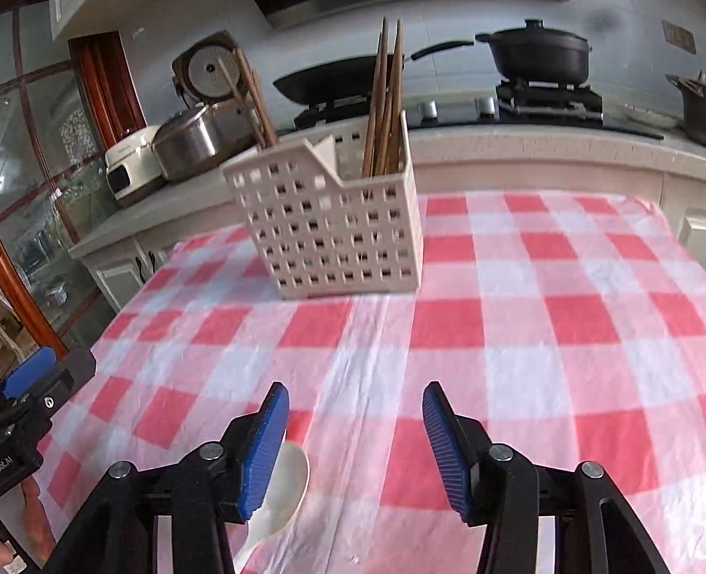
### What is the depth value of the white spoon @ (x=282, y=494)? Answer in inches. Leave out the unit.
5.8

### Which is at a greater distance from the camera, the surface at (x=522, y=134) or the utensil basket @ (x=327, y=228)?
surface at (x=522, y=134)

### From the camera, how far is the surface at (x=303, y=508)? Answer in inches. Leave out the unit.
5.9

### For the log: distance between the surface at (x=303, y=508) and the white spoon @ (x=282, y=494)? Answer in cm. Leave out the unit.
1.5

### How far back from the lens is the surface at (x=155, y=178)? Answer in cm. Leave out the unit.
86.5

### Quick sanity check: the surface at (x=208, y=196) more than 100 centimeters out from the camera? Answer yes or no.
no

